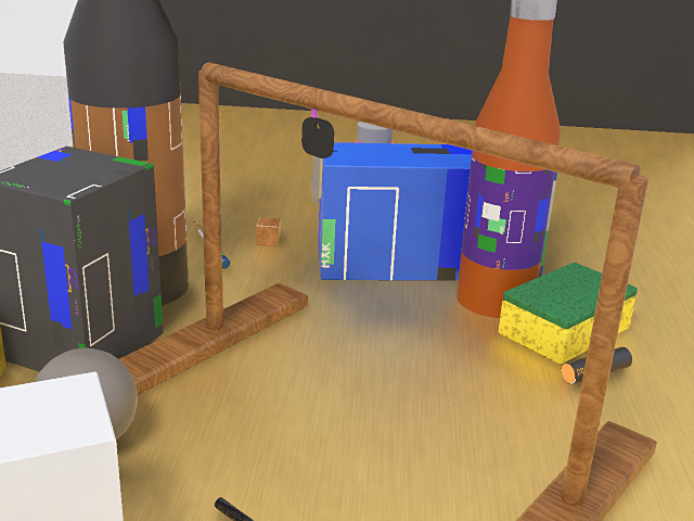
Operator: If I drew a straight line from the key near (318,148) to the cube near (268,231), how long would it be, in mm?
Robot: 269 millimetres
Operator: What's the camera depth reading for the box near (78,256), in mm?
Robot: 494 millimetres
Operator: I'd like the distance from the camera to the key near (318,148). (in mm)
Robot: 471 millimetres
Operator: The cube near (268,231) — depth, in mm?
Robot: 732 millimetres
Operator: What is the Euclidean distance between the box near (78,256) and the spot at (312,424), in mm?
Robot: 168 millimetres
